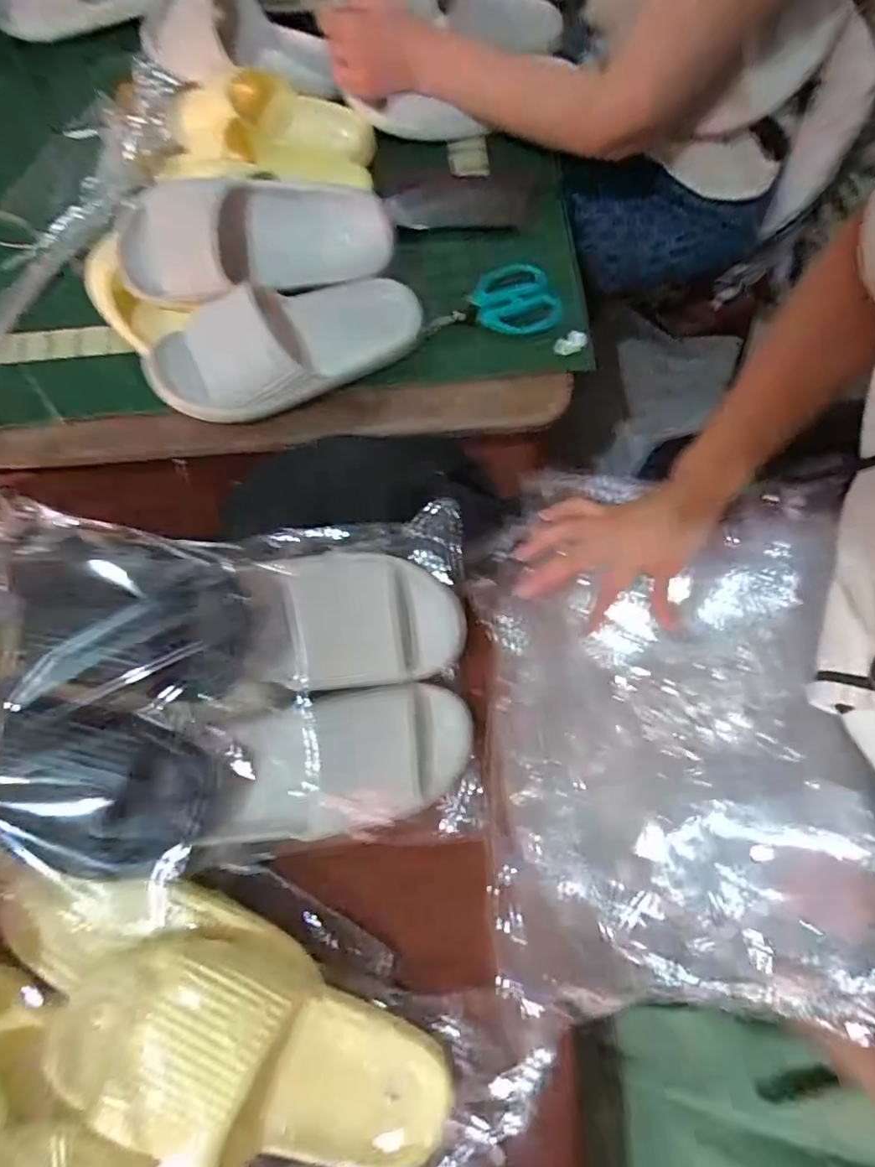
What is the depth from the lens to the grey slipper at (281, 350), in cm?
57.0
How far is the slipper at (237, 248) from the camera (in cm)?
57.3
